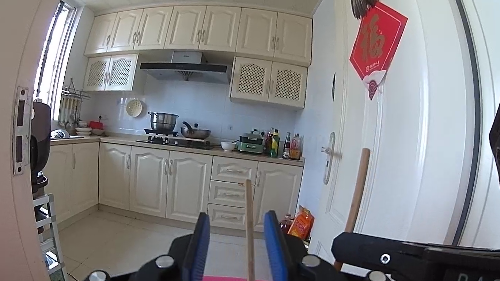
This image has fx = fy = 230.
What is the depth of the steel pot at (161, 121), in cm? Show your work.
Real span ≈ 27.2 cm
Edges: (150, 121), (176, 123)
Apparent span = √((176 - 150)² + (123 - 121)²) = 26 px
Depth = focal length × real span / apparent span = 230 × 27.2 / 26 = 240.6 cm
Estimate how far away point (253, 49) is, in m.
2.001
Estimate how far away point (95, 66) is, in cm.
217.4
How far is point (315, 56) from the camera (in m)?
1.854
